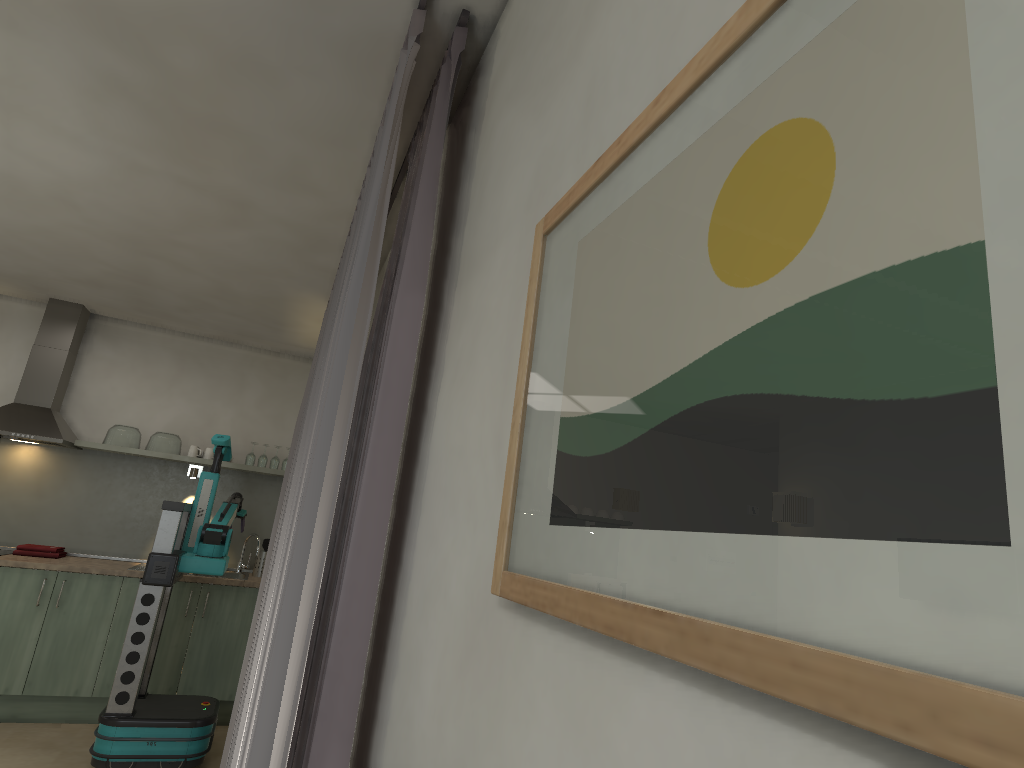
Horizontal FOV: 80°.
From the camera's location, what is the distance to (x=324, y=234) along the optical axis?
284.4cm

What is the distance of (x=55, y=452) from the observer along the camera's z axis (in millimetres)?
4314

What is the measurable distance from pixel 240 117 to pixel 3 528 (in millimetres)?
3776

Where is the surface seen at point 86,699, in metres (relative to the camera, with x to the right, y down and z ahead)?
(-2.591, 1.921, 3.684)

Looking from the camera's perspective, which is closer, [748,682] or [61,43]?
[748,682]

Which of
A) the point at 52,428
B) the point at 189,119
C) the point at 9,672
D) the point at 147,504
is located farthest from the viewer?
the point at 147,504

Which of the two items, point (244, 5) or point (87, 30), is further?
point (87, 30)

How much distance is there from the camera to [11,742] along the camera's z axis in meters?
3.272

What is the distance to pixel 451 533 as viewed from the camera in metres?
1.022

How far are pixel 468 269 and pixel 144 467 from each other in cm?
423.4

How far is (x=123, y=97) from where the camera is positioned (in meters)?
2.042

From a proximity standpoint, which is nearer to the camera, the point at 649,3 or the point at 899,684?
the point at 899,684

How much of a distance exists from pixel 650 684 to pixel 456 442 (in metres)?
0.693

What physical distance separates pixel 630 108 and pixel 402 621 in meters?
1.010

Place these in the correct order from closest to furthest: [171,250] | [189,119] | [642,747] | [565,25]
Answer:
[642,747] < [565,25] < [189,119] < [171,250]

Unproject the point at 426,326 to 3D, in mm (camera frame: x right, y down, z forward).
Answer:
(-230, -155, 1626)

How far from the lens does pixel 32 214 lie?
3.019 meters

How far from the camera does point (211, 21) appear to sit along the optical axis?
1.674 metres

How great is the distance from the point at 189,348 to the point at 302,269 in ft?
6.834

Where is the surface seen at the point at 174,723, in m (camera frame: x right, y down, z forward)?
(-1.748, 1.759, 3.134)

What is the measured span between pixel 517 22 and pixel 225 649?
4.103 m

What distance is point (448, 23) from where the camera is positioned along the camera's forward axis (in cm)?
158.4

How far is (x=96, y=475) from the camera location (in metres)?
4.378
